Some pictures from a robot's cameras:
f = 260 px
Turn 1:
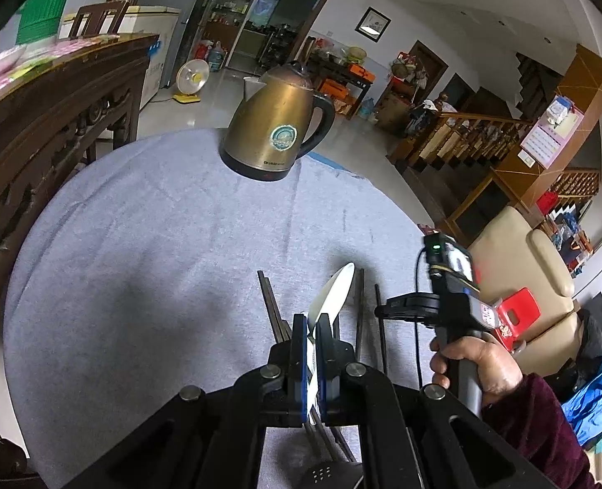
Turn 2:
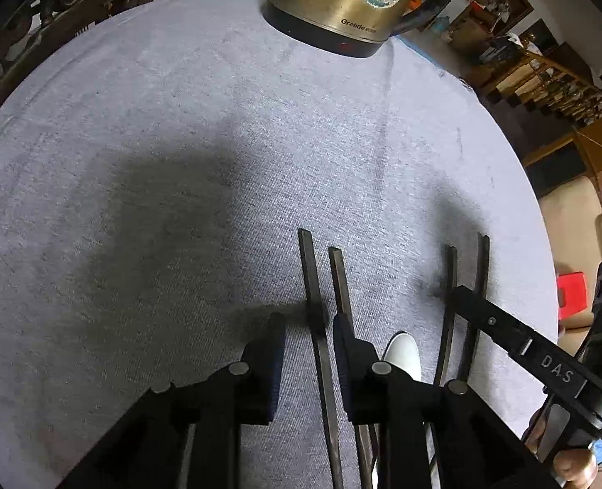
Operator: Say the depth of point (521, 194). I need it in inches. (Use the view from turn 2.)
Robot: 12.1 inches.
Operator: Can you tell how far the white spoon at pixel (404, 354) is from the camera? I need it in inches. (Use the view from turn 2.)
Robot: Roughly 5.5 inches from the viewpoint.
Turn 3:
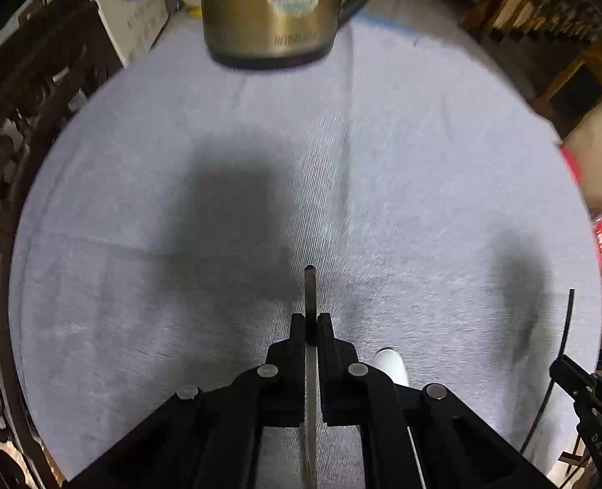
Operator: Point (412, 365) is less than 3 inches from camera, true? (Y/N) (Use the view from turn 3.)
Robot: N.
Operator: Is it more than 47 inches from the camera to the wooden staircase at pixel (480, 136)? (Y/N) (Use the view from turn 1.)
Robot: Y.
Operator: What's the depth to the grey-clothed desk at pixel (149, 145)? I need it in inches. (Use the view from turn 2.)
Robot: Somewhere near 5.1 inches.
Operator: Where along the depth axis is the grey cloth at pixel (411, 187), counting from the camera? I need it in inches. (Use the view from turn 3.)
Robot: Around 8.3 inches.
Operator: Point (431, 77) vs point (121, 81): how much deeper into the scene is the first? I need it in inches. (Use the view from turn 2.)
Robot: Point (431, 77) is 6.5 inches farther back.
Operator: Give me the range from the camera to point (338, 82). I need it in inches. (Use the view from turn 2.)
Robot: Close to 8.1 inches.
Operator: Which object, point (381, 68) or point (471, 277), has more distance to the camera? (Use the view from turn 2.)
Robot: Farther: point (381, 68)
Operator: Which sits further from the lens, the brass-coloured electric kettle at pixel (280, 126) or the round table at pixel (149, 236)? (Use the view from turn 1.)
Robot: It would be the brass-coloured electric kettle.
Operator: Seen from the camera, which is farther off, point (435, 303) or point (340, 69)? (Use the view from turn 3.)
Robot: I think point (340, 69).
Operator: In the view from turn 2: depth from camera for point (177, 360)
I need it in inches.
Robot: The camera is 4.2 inches from point (177, 360).
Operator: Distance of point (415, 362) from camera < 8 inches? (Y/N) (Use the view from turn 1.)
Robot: N.
